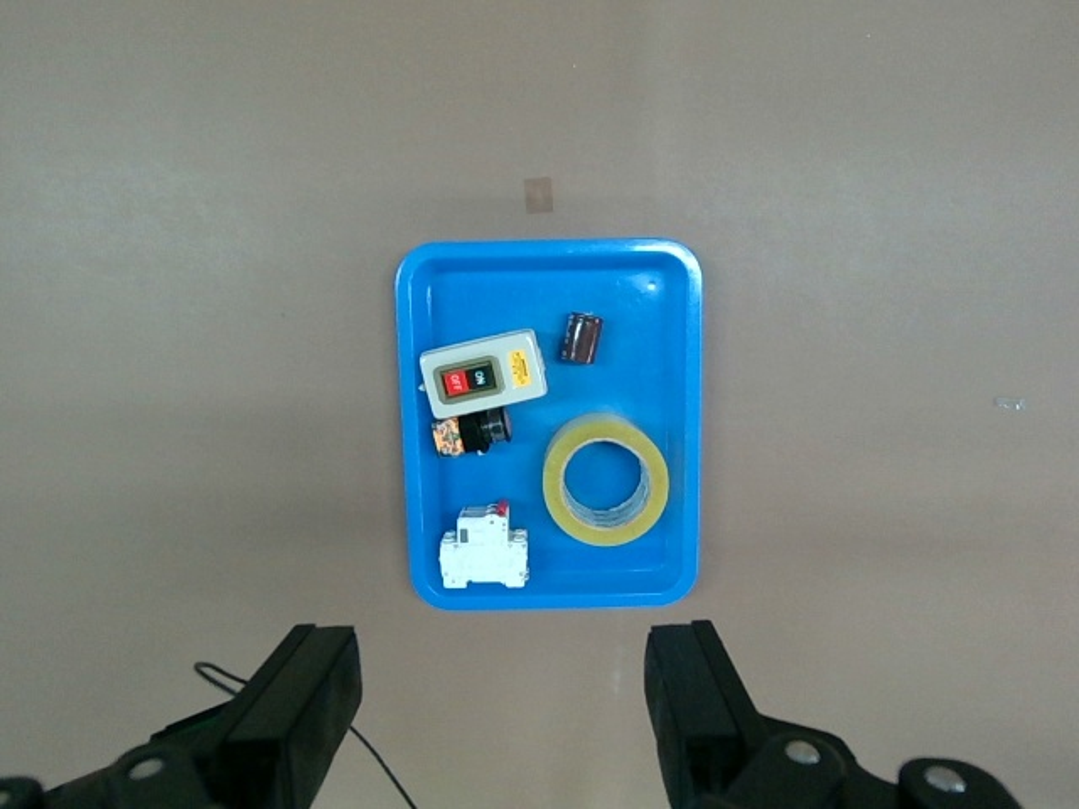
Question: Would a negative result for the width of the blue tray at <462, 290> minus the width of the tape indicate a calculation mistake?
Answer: Yes

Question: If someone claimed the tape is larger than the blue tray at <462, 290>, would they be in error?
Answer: Yes

